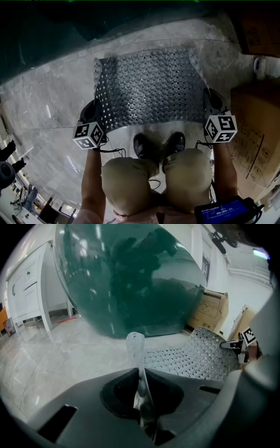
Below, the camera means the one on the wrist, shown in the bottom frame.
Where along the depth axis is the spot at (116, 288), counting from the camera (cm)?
about 19.2 centimetres
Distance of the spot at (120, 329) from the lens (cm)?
about 32.7 centimetres
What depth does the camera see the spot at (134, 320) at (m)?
about 0.309 metres
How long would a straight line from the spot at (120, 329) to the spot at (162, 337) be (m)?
about 0.302 metres
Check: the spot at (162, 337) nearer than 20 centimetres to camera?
no
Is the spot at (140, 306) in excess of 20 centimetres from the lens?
yes
